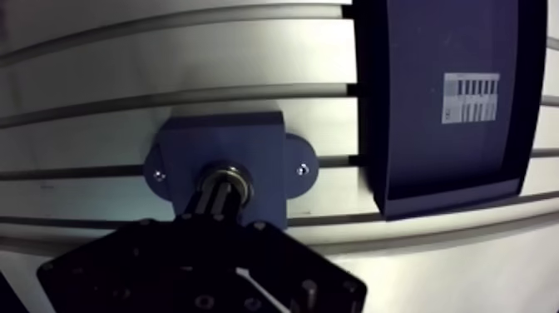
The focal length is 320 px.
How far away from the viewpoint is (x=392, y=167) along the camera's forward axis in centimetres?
21.1

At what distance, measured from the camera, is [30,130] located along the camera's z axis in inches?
7.74

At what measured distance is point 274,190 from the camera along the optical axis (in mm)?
194

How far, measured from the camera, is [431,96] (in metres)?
0.19

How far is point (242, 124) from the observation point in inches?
7.11

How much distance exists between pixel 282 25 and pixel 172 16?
2.70 inches

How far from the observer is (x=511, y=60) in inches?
6.92

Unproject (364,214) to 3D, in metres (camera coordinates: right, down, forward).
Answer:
(0.070, 0.039, 0.245)

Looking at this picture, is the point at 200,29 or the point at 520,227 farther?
the point at 520,227

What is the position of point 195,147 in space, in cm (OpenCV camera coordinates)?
(-4.7, -1.0, 18.2)

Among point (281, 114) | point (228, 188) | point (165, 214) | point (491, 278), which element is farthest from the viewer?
point (491, 278)

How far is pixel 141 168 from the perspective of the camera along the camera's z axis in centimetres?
22.1

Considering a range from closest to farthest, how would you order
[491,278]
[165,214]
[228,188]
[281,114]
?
[228,188], [281,114], [165,214], [491,278]

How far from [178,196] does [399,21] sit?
17.6 centimetres

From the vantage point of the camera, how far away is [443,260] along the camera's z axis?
25.3 centimetres

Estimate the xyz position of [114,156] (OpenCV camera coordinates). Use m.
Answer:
(-0.117, -0.006, 0.210)

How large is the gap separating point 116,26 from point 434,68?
0.21 m

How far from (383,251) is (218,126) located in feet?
0.55

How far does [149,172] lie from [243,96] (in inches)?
3.21

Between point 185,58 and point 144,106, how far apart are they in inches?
1.73

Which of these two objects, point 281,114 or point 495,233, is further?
point 495,233

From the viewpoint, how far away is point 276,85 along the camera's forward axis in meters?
0.20

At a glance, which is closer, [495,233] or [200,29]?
[200,29]
